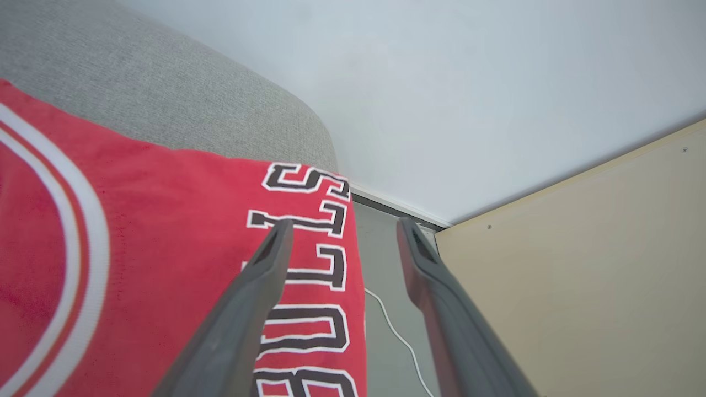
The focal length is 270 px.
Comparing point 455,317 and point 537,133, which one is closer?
point 455,317

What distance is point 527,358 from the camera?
2.518ft

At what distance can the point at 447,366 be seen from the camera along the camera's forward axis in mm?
64

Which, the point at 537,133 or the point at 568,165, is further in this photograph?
the point at 568,165

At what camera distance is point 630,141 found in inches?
26.94

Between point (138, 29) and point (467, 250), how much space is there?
1013 mm

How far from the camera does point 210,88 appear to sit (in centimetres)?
25.2

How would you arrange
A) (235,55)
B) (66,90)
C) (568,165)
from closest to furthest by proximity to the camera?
(66,90) < (235,55) < (568,165)

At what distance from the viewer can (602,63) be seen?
0.481 m

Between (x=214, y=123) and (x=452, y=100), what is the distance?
0.466 meters

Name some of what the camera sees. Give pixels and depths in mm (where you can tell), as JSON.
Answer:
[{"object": "thin white cable", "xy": [395, 332]}, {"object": "grey floor", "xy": [376, 253], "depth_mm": 829}, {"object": "beige panel", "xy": [578, 285], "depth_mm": 717}]

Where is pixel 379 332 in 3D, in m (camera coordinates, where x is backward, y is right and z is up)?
(-0.699, 0.069, -0.302)

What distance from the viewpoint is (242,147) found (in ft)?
0.810

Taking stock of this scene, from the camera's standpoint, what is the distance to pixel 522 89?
0.524 meters

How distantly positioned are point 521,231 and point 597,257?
0.672 feet

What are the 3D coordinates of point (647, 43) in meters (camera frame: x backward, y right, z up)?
(-0.446, 0.530, 0.312)

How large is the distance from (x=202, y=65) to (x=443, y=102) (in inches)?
17.42

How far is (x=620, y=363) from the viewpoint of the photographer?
0.626 metres
